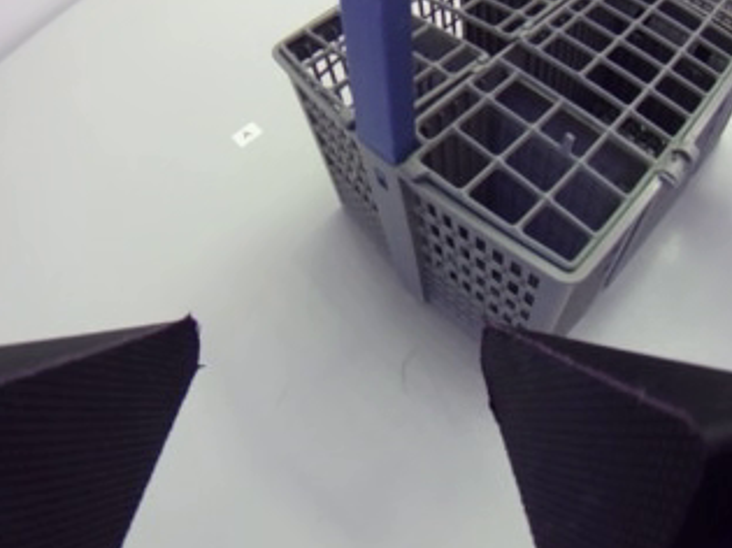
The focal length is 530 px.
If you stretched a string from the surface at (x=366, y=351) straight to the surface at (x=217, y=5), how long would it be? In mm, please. 350 millimetres
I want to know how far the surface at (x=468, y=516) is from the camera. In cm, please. 21.9 centimetres
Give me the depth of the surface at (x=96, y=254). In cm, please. 31.8 centimetres
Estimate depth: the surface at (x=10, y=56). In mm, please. 470 millimetres
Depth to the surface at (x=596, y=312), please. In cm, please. 24.8 centimetres
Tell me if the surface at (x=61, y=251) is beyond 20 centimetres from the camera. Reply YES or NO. YES
